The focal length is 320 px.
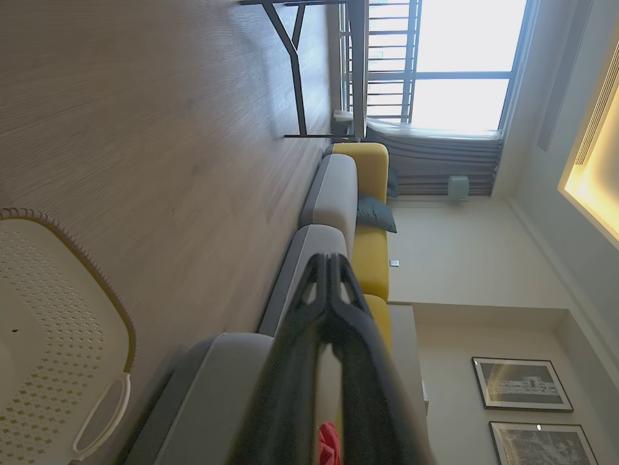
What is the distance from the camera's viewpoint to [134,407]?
0.713 meters

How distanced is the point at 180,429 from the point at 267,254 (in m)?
0.955

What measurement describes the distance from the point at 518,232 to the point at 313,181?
2218 millimetres

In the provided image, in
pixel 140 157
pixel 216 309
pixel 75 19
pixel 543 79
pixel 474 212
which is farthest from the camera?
pixel 474 212

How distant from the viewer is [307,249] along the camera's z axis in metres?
1.756

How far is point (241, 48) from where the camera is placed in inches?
46.53

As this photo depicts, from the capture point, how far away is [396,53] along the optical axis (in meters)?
3.204

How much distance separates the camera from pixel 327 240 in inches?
71.70

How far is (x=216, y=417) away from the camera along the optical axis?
2.146ft

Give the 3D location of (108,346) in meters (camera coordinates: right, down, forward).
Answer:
(-0.290, 0.165, 0.481)

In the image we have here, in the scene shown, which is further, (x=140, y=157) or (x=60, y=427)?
(x=140, y=157)

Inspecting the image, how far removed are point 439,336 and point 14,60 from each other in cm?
277.8

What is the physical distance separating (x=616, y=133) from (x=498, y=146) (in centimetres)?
128.9

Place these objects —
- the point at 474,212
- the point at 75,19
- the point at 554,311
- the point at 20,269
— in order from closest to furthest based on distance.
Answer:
the point at 20,269
the point at 75,19
the point at 554,311
the point at 474,212

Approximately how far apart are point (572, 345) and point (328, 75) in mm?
3177

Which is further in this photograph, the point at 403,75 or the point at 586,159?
the point at 403,75

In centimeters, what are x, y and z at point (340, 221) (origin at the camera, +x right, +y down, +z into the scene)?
(20.3, -7.5, 206.8)

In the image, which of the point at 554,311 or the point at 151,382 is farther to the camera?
the point at 554,311

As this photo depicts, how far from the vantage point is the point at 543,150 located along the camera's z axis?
9.583 feet

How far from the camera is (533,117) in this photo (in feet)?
9.855

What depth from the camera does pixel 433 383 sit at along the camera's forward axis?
2222mm

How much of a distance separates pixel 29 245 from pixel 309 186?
2141 mm

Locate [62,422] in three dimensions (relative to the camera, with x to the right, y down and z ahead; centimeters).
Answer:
(-32.3, 24.9, 43.3)
